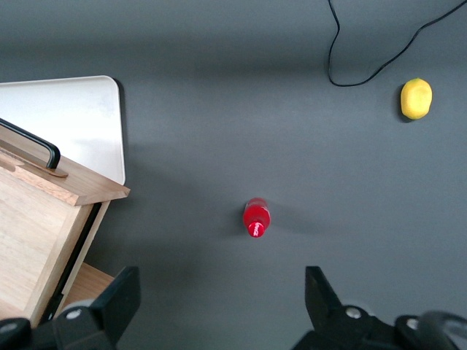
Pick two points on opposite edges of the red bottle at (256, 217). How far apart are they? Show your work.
Physical span ≈ 4.9 cm
Edges: (243, 217), (270, 217)
Span in the image = 270 - 243 = 27 px
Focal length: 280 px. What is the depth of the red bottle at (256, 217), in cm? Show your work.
Distance from the camera = focal length * physical span / span in the image = 280 * 4.9 / 27 = 50.8 cm
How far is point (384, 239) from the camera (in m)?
0.630
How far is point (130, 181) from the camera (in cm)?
65.5
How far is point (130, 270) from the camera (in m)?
0.136
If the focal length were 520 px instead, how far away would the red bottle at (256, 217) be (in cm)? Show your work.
Distance from the camera = focal length * physical span / span in the image = 520 * 4.9 / 27 = 94.4 cm
